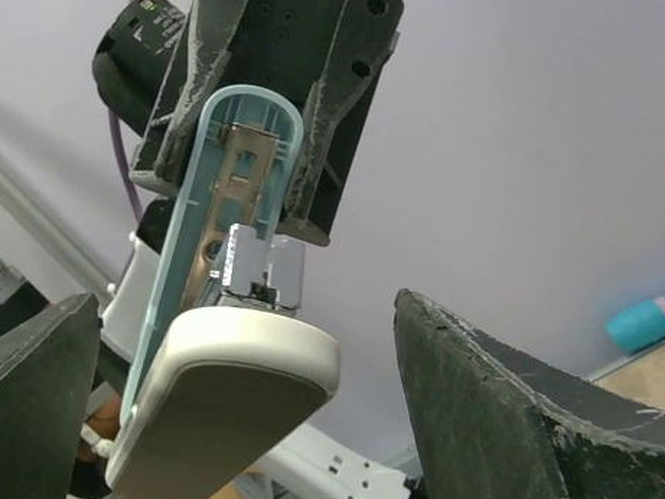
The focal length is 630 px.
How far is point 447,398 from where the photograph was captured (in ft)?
0.375

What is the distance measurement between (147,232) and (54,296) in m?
0.730

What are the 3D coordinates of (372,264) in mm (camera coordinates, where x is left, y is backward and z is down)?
(-47, -794, 18)

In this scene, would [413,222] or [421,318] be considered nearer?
[421,318]

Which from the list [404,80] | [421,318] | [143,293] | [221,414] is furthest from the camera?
[404,80]

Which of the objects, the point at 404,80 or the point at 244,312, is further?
the point at 404,80

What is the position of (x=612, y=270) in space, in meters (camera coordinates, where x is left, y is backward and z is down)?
(-0.318, -0.769, 0.023)

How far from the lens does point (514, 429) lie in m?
0.087

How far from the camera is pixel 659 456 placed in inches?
2.29

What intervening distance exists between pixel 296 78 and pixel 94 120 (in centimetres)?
57.8

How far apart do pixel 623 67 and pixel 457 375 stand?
2.180 feet

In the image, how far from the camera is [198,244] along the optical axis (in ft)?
0.557

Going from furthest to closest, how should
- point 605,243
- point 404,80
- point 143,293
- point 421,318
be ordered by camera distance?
point 605,243 > point 404,80 > point 143,293 > point 421,318

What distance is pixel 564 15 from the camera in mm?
660

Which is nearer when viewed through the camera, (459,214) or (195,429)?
(195,429)

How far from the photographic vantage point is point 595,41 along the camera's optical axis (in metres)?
0.668

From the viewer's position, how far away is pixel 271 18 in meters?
0.244

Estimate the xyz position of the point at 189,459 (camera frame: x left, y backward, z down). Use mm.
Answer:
(30, -131, 44)

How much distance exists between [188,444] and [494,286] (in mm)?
703

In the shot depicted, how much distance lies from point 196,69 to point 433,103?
0.548 metres

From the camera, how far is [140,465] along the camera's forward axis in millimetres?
138

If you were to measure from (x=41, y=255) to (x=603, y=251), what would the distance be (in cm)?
82.8

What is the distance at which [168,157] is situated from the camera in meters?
0.182
